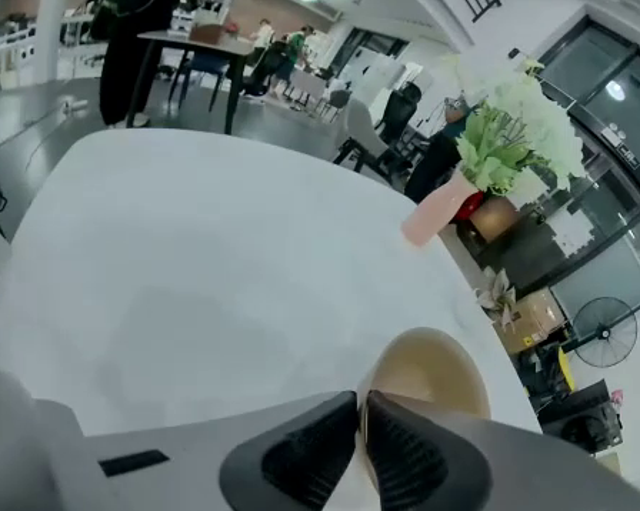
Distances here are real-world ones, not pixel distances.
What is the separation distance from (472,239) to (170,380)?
163.05 inches

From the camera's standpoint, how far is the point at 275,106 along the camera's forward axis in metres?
3.401

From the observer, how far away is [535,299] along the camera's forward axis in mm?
1836

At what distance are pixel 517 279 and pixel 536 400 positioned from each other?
1.859 meters

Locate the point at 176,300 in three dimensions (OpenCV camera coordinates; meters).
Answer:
(-0.123, 0.034, 0.172)

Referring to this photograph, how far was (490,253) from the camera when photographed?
2.917 metres

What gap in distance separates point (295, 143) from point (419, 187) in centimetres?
170.7

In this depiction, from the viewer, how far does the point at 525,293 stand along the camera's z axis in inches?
93.55

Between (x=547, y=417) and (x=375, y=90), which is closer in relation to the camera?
(x=547, y=417)

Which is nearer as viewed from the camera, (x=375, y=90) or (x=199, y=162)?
(x=199, y=162)

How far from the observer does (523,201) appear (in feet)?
8.055

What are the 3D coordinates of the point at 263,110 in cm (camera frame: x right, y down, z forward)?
(-90.9, -219.1, 308.5)

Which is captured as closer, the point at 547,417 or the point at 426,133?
the point at 547,417

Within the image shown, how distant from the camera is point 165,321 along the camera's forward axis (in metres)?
0.157

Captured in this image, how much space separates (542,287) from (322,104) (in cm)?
559.4

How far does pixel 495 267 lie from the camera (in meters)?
2.836

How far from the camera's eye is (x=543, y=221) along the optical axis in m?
2.188

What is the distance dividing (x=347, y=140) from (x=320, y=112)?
14.073 ft

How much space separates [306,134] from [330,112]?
208.3 centimetres

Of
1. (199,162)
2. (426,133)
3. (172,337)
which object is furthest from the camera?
(426,133)

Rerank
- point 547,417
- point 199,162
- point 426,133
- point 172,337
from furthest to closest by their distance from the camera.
point 426,133
point 547,417
point 199,162
point 172,337

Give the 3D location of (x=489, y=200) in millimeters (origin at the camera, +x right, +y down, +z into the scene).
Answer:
(2767, -1030, 2950)

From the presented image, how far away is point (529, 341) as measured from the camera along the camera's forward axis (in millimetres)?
1639
